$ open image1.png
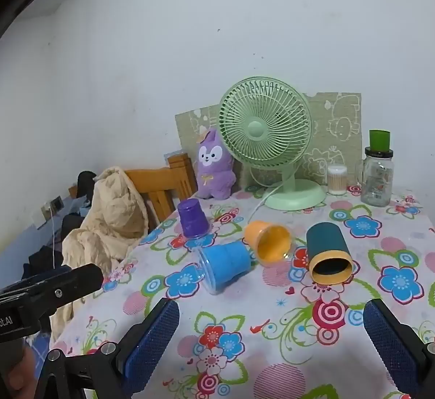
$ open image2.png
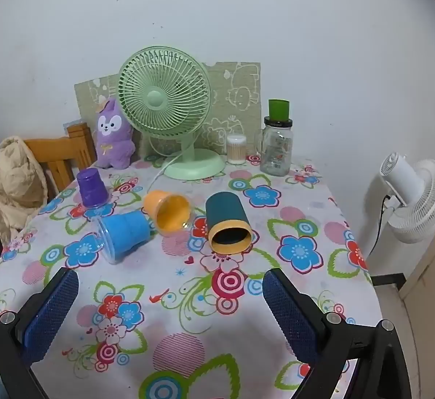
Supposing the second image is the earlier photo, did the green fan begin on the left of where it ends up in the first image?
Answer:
Yes
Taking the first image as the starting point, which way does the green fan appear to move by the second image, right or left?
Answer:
Left
